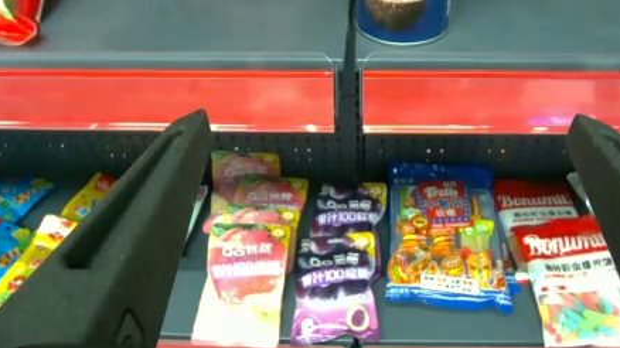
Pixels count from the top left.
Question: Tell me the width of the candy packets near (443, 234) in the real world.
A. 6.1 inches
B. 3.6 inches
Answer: A.

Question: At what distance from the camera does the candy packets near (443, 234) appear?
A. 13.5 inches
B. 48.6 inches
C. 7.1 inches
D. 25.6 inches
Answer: D.

